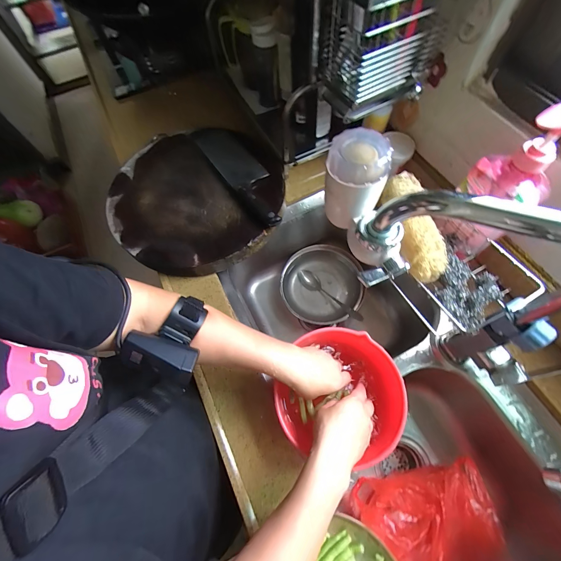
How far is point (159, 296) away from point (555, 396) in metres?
0.586

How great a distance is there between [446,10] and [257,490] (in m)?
0.708

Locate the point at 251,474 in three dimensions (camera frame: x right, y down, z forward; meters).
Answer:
(-0.042, 0.277, 0.393)

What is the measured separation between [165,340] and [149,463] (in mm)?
114

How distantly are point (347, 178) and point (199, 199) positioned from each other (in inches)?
14.89

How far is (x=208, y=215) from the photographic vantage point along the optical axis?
54.2 centimetres

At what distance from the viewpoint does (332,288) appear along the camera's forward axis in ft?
2.315

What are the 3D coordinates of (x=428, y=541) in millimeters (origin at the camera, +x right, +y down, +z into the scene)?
(237, 418, 442)

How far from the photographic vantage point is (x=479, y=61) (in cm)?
39.2

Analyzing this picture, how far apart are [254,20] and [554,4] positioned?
0.480m

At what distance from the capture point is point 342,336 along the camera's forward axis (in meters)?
0.422

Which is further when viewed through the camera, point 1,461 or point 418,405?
point 418,405

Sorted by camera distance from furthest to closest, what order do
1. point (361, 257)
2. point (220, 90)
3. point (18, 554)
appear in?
point (220, 90)
point (361, 257)
point (18, 554)

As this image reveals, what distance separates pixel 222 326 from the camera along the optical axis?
319mm

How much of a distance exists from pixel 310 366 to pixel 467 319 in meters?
0.214

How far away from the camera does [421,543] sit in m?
0.439

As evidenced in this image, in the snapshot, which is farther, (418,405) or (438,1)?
(418,405)

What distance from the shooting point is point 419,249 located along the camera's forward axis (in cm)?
37.8

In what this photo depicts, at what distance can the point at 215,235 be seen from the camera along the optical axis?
1.686 feet

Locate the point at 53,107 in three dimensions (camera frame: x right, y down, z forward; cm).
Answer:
(-147.6, -112.1, 179.2)

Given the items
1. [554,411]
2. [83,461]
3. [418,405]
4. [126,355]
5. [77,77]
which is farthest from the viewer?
[77,77]

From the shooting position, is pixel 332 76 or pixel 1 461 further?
pixel 332 76

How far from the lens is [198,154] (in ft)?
2.037
